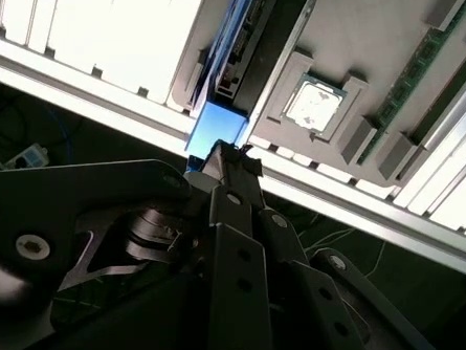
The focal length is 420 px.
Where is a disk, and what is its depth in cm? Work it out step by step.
Pixel: (221, 127)
Endpoints: (195, 125), (234, 142)
Apparent size = sqrt((234 - 195)^2 + (142 - 125)^2) = 43 px
Actual size ≈ 1.9 cm
Distance = focal length * actual size / apparent size = 420 * 1.9 / 43 = 18.6 cm
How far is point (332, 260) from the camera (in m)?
0.12
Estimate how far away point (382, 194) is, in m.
0.37
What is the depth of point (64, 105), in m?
0.35
